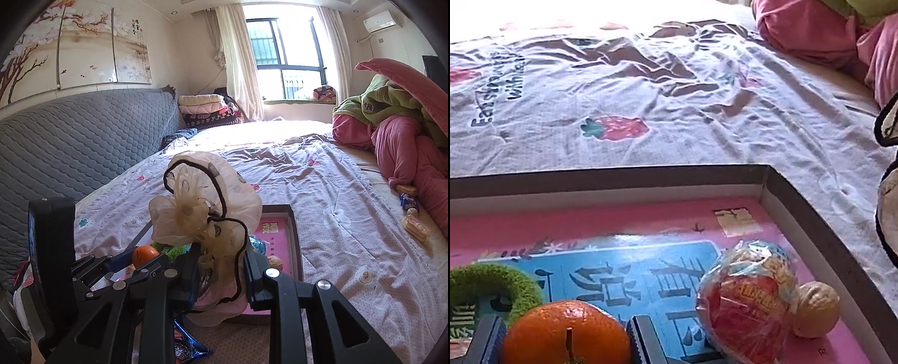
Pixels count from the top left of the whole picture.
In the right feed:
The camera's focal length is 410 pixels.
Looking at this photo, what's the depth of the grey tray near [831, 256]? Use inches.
10.5 inches

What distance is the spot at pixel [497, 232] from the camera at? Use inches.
10.3 inches

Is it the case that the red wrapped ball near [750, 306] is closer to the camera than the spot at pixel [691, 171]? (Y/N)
Y

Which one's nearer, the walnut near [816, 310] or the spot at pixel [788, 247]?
the walnut near [816, 310]

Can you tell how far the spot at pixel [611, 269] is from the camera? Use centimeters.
25.0 centimeters

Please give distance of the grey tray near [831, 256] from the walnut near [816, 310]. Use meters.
0.065 meters

